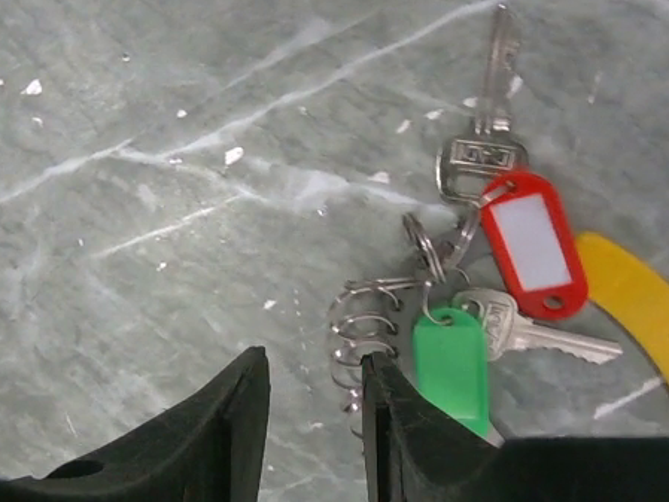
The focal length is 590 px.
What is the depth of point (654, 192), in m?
0.164
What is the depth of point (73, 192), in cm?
19.3
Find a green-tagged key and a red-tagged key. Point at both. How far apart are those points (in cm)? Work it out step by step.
Green-tagged key: at (450, 352), depth ≈ 18.1 cm
Red-tagged key: at (526, 227), depth ≈ 16.4 cm
Difference in the image plane ≈ 4.1 cm
Depth difference = 18.1 - 16.4 = 1.7 cm
Straight-line distance = √(difference in the image plane² + depth difference²) = √(4.1² + 1.7²) = 4.4 cm
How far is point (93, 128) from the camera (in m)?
0.184
